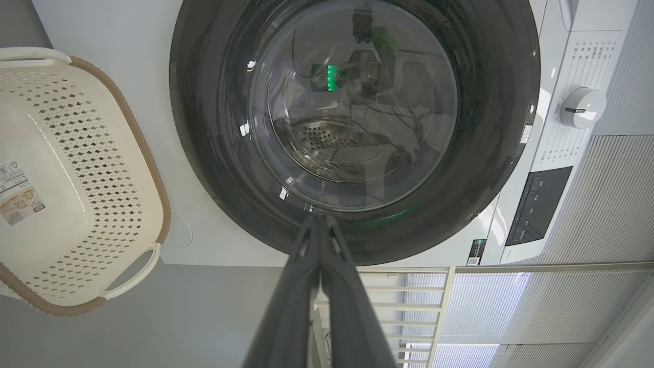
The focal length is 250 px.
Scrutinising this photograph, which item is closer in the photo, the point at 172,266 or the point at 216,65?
the point at 216,65

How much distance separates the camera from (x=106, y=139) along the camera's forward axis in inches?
14.28

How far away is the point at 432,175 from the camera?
350mm

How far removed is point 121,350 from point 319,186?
1.567 feet

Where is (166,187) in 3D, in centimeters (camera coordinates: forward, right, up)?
(43.1, -27.7, -1.6)

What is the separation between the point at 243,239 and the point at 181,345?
380 millimetres

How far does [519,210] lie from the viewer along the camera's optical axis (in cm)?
36.3

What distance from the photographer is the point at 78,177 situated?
38.2 cm

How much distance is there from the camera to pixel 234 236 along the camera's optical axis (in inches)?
18.34

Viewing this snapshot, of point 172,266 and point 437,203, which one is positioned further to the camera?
point 172,266

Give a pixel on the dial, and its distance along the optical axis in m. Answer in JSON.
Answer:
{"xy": [581, 106], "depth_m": 0.280}

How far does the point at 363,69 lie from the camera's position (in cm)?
33.6

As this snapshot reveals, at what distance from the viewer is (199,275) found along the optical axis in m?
0.679

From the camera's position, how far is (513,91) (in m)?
0.266

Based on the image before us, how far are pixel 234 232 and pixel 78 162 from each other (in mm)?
267

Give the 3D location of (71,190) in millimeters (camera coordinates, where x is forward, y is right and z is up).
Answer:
(376, -401, -20)

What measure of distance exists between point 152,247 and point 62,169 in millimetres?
185

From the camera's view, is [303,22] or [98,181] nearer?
[303,22]
